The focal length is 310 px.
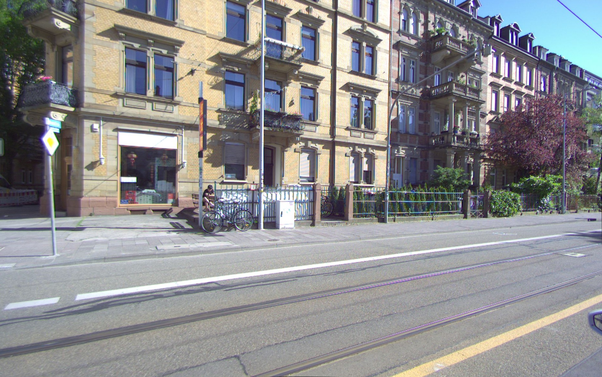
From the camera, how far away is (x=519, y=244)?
8.81m

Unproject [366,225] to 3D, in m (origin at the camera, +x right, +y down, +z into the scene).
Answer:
(2.47, 1.30, 12.11)

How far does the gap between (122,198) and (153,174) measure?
5.72ft

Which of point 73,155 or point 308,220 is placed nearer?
point 308,220

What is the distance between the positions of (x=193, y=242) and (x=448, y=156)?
20.7 m

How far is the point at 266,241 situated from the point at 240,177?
8.88 m

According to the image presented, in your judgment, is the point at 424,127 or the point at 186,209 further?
the point at 424,127

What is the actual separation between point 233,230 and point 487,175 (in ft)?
90.8

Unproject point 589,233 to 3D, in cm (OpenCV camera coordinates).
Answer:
(1068, 154, 1153)

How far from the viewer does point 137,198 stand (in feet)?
48.1

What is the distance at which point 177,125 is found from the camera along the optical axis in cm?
1502

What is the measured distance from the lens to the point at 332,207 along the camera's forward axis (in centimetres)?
1418

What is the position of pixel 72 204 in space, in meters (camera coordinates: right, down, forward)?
(-9.79, 0.57, 13.08)

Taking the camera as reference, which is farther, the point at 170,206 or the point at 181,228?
the point at 170,206

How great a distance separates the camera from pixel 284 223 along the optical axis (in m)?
11.2

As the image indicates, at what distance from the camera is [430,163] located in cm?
2456

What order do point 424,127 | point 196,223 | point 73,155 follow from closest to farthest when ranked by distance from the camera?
point 196,223, point 73,155, point 424,127

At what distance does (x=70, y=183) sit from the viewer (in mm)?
13457

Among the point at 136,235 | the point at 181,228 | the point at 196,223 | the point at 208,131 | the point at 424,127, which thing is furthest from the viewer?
the point at 424,127

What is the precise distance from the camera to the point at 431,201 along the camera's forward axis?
1629cm

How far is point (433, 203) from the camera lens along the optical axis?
1689cm

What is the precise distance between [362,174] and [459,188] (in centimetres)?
683

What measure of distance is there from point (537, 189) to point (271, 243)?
21.5 metres
